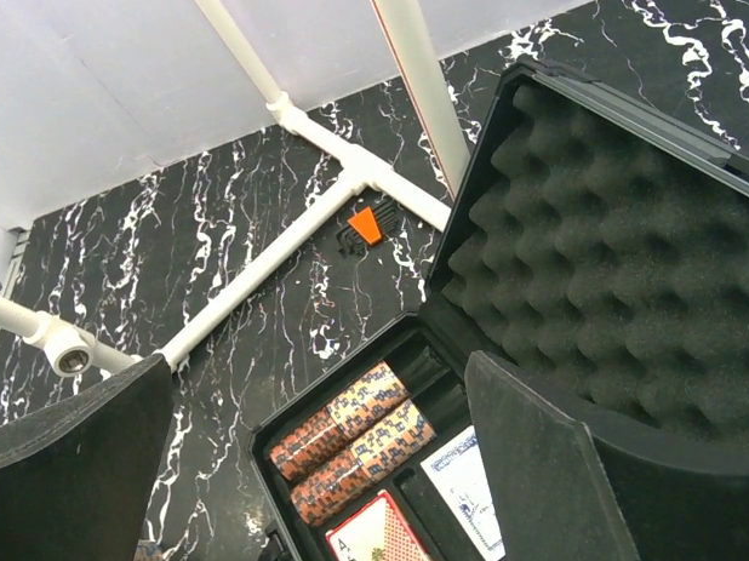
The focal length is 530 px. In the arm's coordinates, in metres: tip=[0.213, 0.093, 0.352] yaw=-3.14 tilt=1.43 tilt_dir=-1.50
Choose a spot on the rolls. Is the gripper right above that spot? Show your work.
Rolls: at (352, 436)
Going straight down, the gripper lands at: (506, 518)
Gap right in the image ≈ -0.117 m
Gap up in the image ≈ 0.072 m
Image right, in the arm's axes = (cos(yaw), sin(yaw)) = (cos(-3.14), sin(-3.14)) = (-1.000, -0.002)
Image up, in the arm's axes = (-sin(yaw), cos(yaw)) = (0.002, -1.000)
Move = gap right · image right + gap up · image up = -0.117 · (-1.000, -0.002) + 0.072 · (0.002, -1.000) = (0.117, -0.072) m
Goal = tip + move = (0.213, 0.093) + (0.117, -0.072) = (0.330, 0.021) m
Length of the move = √(0.117² + (-0.072)²) = 0.137 m
Lined up (within 0.02 m)? 0.137 ≥ 0.02, so no
